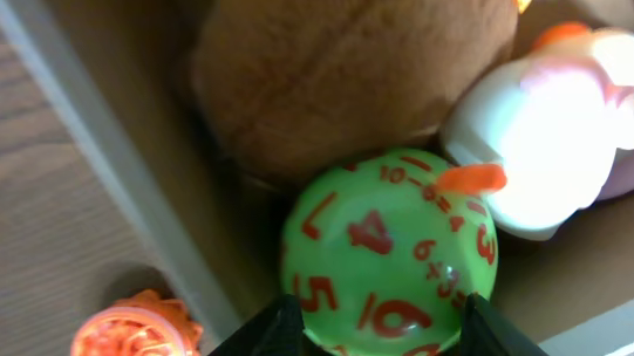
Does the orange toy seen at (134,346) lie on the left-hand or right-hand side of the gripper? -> left
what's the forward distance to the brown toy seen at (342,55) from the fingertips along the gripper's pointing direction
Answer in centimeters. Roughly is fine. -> 3
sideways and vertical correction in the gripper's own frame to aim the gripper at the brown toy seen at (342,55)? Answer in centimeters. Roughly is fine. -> left by 1 / up by 6
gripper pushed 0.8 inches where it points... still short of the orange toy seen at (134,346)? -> yep
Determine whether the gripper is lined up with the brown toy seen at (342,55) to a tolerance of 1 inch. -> nope
